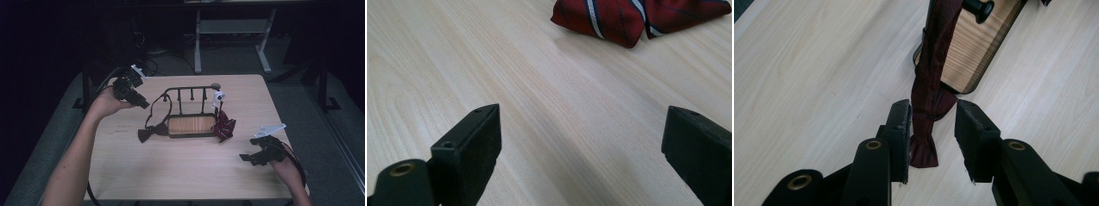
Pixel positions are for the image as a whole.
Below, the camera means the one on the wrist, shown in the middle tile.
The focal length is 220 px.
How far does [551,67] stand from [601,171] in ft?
0.270

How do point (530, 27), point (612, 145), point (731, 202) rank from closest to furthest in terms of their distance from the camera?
point (731, 202) < point (612, 145) < point (530, 27)

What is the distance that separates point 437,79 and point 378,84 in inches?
1.93

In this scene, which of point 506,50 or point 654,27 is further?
point 506,50

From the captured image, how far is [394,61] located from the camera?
18.4 cm

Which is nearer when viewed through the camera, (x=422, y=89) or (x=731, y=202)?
(x=731, y=202)

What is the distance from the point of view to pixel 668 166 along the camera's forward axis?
0.422 ft

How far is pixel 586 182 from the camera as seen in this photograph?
131mm

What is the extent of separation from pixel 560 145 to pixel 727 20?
0.540 ft

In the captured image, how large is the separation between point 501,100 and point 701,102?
139mm

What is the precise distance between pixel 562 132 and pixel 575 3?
0.089 m

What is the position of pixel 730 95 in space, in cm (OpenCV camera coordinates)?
(12.4, -0.5, 14.0)

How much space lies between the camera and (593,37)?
170 mm

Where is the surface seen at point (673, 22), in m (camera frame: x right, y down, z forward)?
(0.092, -0.060, 0.154)

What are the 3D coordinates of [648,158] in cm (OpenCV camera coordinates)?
(6.2, 3.5, 13.2)

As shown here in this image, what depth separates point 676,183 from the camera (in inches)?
4.91

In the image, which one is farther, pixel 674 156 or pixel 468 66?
pixel 468 66

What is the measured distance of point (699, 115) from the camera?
80 millimetres

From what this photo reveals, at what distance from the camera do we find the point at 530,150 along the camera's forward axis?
0.143 metres

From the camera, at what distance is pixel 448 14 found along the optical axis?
0.197 m

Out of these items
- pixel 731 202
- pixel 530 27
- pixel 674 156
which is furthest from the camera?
pixel 530 27

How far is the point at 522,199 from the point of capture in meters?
0.132

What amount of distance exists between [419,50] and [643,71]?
18.2 centimetres
